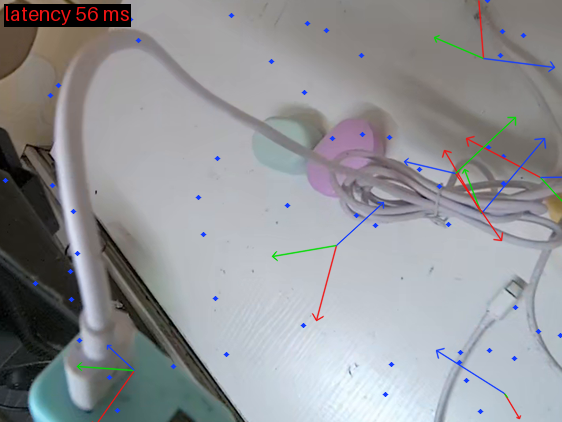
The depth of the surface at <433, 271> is 14.2 in.
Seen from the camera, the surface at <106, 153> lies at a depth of 22.8 in.
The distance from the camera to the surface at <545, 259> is 12.9 in.
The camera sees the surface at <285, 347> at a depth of 16.3 in.
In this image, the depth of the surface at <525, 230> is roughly 13.3 in.
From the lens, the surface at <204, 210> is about 19.1 in away.
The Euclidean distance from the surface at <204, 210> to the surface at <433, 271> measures 8.4 in.
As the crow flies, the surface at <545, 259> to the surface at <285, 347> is 7.4 in.
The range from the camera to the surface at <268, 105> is 18.2 in.
